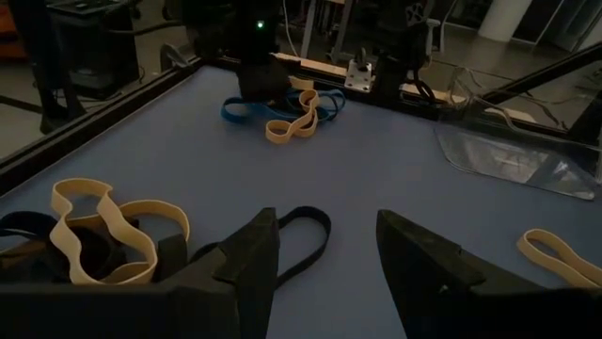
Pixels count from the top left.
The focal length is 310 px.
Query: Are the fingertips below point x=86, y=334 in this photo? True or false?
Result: false
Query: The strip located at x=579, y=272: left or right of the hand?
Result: right
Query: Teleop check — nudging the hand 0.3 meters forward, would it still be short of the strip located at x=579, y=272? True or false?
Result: false
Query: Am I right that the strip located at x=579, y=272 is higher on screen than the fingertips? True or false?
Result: false
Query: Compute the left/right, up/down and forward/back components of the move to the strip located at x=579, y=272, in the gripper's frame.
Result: right by 0.284 meters, down by 0.155 meters and forward by 0.171 meters
